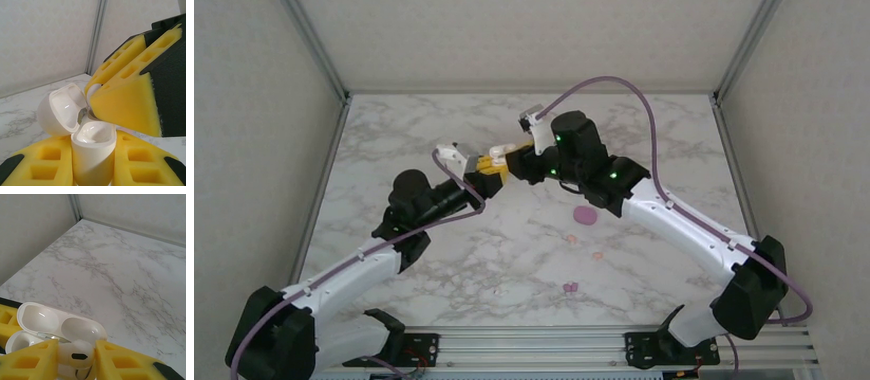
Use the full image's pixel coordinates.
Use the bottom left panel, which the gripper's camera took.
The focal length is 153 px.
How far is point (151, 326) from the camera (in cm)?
35.7
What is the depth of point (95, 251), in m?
0.566
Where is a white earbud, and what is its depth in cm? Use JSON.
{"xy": [73, 356], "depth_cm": 8.3}
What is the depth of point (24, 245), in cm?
65.7
